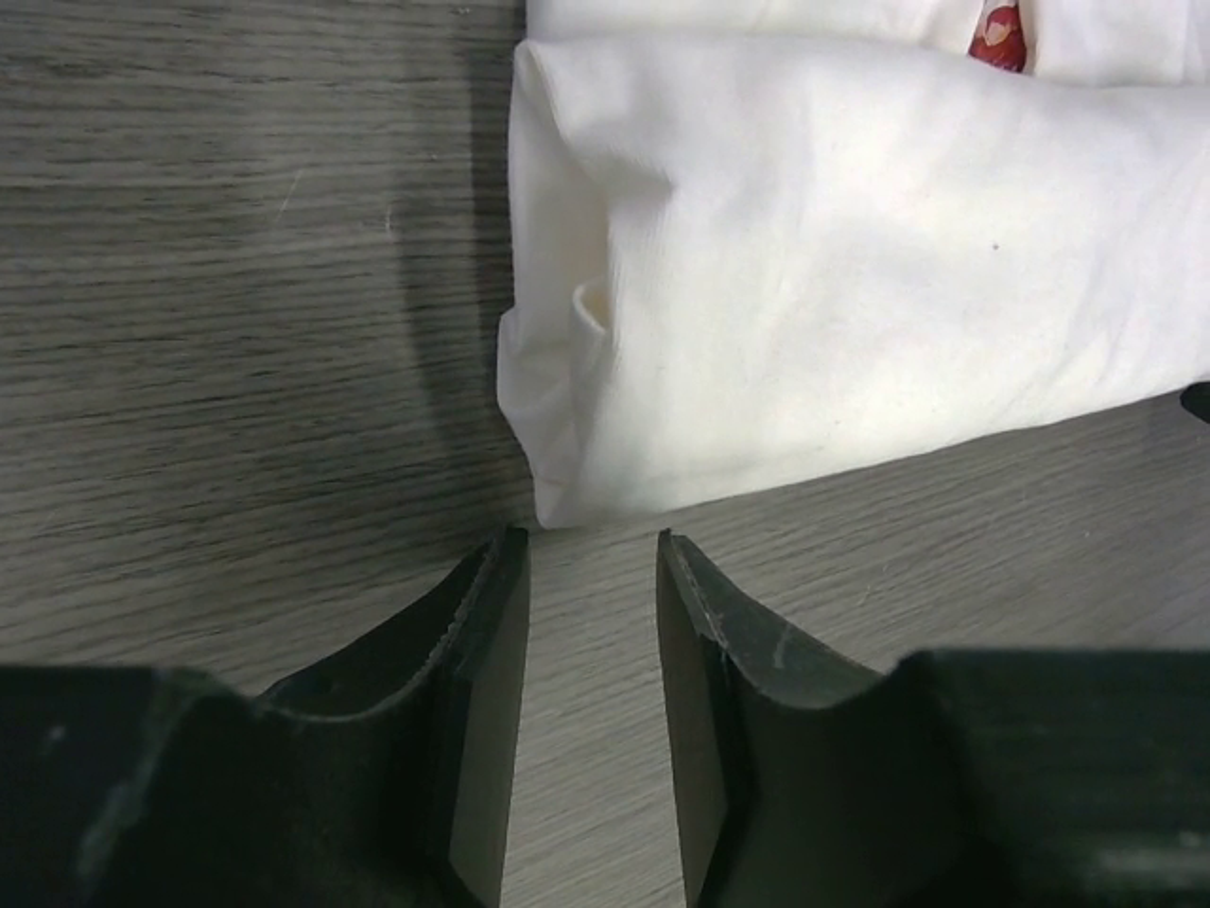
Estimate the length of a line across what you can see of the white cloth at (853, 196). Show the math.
Actual span ≈ 7.9 cm
Opposite edges: (853, 42), (853, 466)
Span in pixels = 466 - 42 = 424 px
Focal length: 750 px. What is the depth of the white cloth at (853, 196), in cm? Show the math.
Depth = focal length * actual span / span in pixels = 750 * 7.9 / 424 = 14.0 cm
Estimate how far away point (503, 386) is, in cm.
13.3
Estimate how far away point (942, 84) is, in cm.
13.8
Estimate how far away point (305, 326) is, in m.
0.121
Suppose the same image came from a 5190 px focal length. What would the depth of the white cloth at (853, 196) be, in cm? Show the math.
Depth = focal length * actual span / span in pixels = 5190 * 7.9 / 424 = 96.7 cm
